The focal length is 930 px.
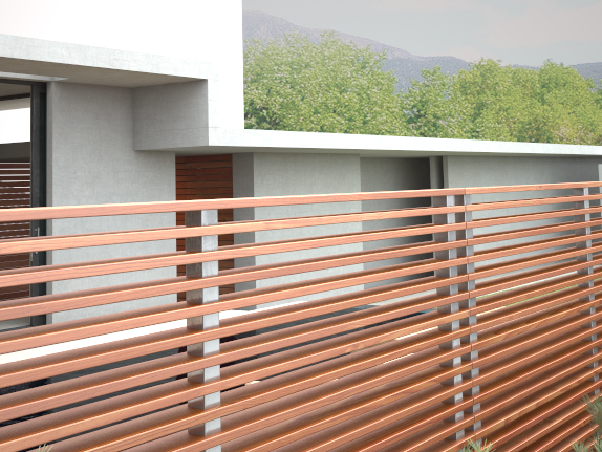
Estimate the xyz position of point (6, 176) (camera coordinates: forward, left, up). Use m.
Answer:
(18.16, 5.66, 0.97)

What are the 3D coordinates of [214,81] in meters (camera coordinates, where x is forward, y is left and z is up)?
(12.86, 1.21, 2.01)

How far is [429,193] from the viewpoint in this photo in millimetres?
4351

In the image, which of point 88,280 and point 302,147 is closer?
point 88,280

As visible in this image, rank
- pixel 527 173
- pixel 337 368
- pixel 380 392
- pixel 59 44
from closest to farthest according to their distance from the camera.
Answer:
1. pixel 337 368
2. pixel 380 392
3. pixel 59 44
4. pixel 527 173

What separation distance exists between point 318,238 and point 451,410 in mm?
1300

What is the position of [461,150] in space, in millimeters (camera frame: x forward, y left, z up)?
(18840, -3296, 1535)

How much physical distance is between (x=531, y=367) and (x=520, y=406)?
0.86 ft

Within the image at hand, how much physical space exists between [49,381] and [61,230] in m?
3.85

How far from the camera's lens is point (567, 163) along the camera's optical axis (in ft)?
90.5

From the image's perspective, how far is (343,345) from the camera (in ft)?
12.5

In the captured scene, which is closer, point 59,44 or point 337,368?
point 337,368

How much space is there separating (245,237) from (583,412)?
10415 millimetres

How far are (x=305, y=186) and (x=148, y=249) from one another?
13.2ft

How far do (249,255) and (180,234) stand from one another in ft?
1.15

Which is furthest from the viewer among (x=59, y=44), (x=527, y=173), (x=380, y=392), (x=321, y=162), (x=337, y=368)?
(x=527, y=173)

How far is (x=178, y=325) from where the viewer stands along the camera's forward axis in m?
12.4

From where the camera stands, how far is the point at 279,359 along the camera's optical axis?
3558mm

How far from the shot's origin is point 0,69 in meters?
11.2

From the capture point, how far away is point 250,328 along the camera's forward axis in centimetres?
332

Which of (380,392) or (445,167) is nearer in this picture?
(380,392)

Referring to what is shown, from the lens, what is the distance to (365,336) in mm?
4004

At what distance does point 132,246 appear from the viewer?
45.1 ft
